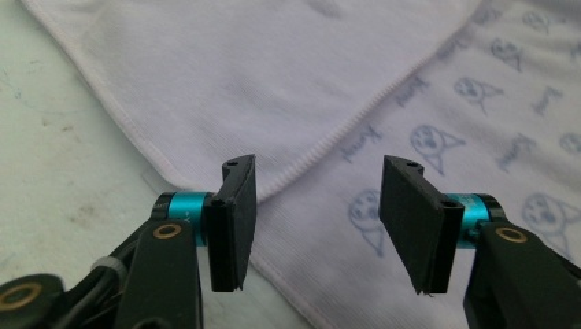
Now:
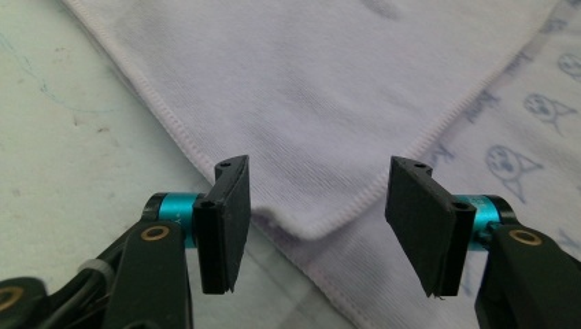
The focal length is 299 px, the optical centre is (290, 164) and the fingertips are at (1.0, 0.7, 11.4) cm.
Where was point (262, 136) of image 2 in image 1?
[203, 126]
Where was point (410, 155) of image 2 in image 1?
[336, 136]
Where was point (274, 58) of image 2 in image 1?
[221, 59]
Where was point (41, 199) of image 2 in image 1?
[10, 188]
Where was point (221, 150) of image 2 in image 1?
[165, 138]
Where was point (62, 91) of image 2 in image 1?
[34, 97]
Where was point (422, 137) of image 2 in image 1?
[348, 120]
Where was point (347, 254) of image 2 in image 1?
[270, 224]
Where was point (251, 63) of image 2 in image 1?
[199, 64]
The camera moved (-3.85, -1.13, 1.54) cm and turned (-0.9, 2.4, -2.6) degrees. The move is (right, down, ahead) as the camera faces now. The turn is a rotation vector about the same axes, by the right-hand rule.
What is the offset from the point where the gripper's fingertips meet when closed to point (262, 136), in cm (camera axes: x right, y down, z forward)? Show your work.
Same point in image 1: (203, 126)
Lens distortion: small
Corrected for the turn = (203, 126) rotated by (0.9, -2.4, 2.6) degrees = (191, 116)
Disparity in x = 191 - 262 = -71 px
Pixels from centre = 191 - 290 = -99 px
Depth = (focal length * move right - pixels from centre * move ahead) / disparity = (299 * (-3.85) - (-99) * 1.54) / (-71) = (-1151.15 - (-152.46)) / (-71) = -998.69 / (-71) = 14.1 cm
Right of the camera = (x - centre x) * depth / focal length = (262 - 290) * 14.1 / 299 = -1.3 cm
Down from the camera = (y - centre y) * depth / focal length = (136 - 164) * 14.1 / 299 = -1.3 cm
Offset = (right, down, depth) - fingertips = (-1.3, -1.3, 14.1) - (1.0, 0.7, 11.4) = (-2.3, -2.0, 2.7) cm
Would closing now pinch that exact spot? no
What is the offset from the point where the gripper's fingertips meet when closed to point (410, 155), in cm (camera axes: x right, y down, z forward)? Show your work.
Same point in image 1: (336, 136)
Lens distortion: small
Corrected for the turn = (336, 136) rotated by (0.9, -2.4, 2.6) degrees = (325, 133)
Disparity in x = 325 - 410 = -85 px
Pixels from centre = 325 - 290 = 35 px
Depth = (focal length * move right - pixels from centre * move ahead) / disparity = (299 * (-3.85) - 35 * 1.54) / (-85) = (-1151.15 - 53.9) / (-85) = -1205.05 / (-85) = 14.2 cm
Right of the camera = (x - centre x) * depth / focal length = (410 - 290) * 14.2 / 299 = 5.7 cm
Down from the camera = (y - centre y) * depth / focal length = (155 - 164) * 14.2 / 299 = -0.4 cm
Offset = (right, down, depth) - fingertips = (5.7, -0.4, 14.2) - (1.0, 0.7, 11.4) = (4.7, -1.1, 2.8) cm
Would closing now pinch that exact spot? no
